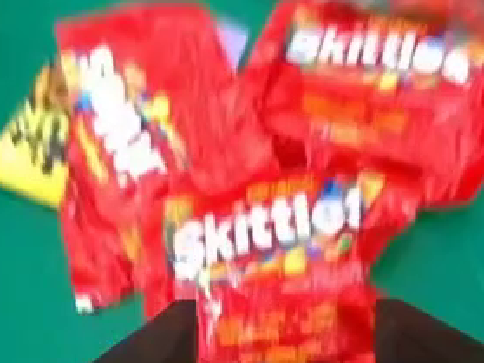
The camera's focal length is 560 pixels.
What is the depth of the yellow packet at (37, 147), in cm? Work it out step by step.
Real size ≈ 3.7 cm
Opposite edges: (15, 192), (66, 91)
Size in pixels = √((66 − 15)² + (192 − 91)²) = 113 px
Distance = focal length × real size ÷ size in pixels = 560 × 3.7 ÷ 113 = 18.3 cm
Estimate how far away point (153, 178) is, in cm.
16.9
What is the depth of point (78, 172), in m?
0.175
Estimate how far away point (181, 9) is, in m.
0.176
